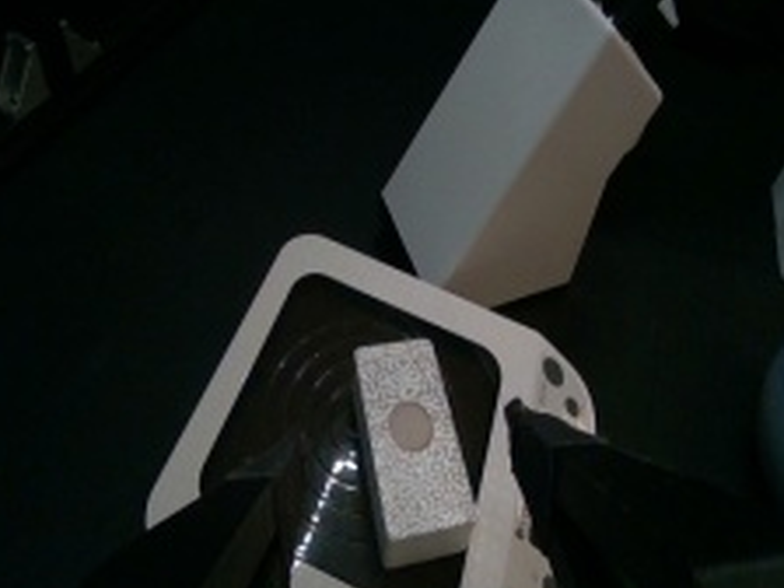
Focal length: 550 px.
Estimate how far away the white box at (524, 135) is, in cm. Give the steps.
True span: about 10.5 cm
Opposite edges: (447, 90), (603, 183)
Span in the image = sqrt((603 - 447)^2 + (183 - 90)^2) = 182 px
Depth = focal length * true span / span in the image = 550 * 10.5 / 182 = 31.7 cm
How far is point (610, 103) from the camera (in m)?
0.30
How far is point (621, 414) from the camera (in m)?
0.34
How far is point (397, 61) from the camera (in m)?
0.50
